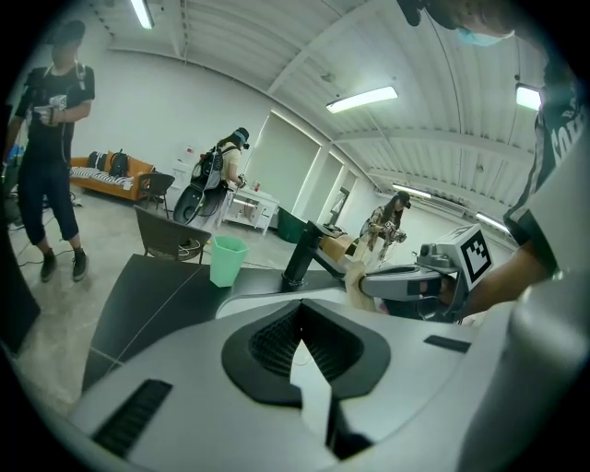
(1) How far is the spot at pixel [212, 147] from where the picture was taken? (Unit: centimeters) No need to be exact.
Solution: Approximately 212 cm.
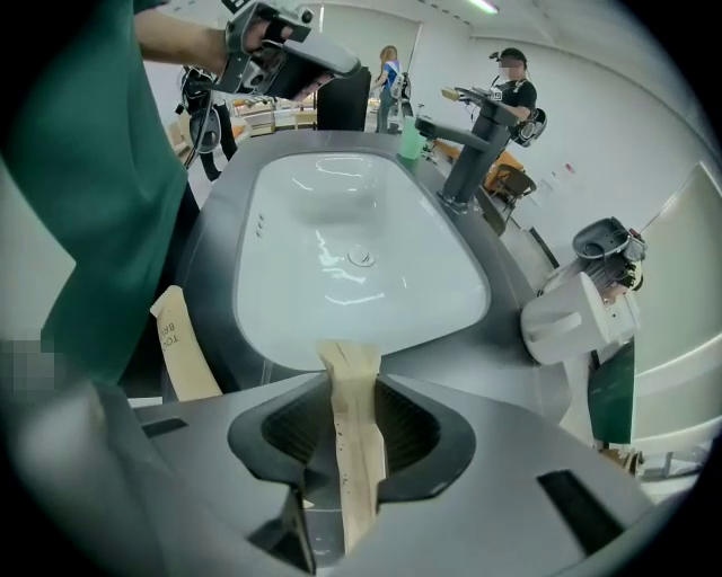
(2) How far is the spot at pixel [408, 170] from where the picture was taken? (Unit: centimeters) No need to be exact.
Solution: Approximately 33 cm.
